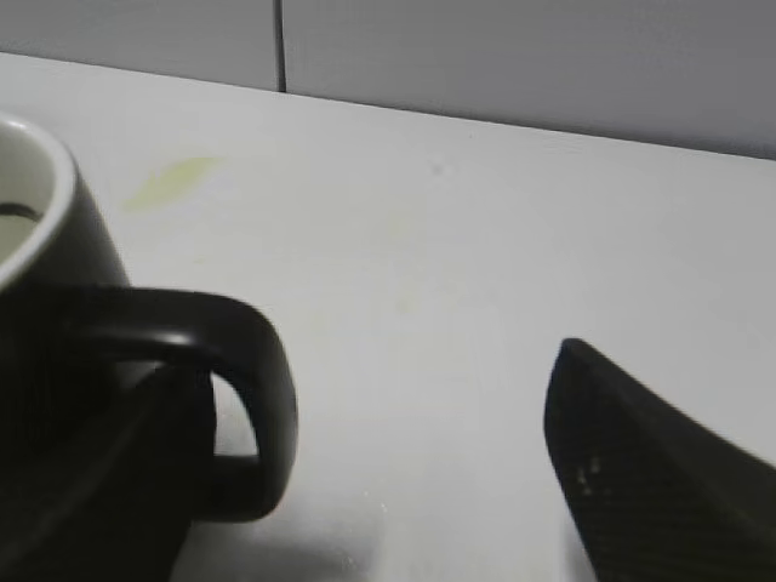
### Estimate the camera's range to the mug located at (74, 320). Give it in cm. Digits only.
9.1

### What side-to-side motion aligns the claw with the mug located at (74, 320)? Give it in cm.
left 4.7

### in gripper frame, up/down to the mug located at (74, 320)? Give it in cm.
up 2.8

